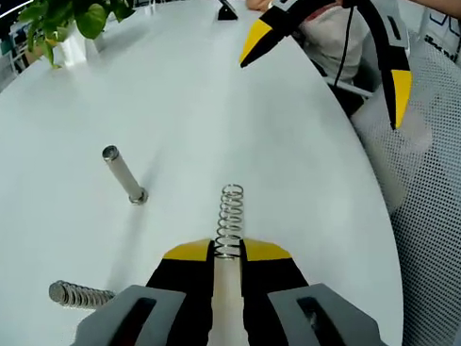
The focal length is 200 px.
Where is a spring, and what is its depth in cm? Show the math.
Position in the image: (233, 192)
Opposite edges: (217, 219), (243, 223)
Span in pixels = √((243 − 217)² + (223 − 219)²) = 26 px
True span ≈ 1.9 cm
Distance from the camera = focal length × true span ÷ span in pixels = 200 × 1.9 ÷ 26 = 14.6 cm
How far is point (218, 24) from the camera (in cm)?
54.0
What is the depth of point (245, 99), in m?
0.243
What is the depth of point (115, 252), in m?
0.122
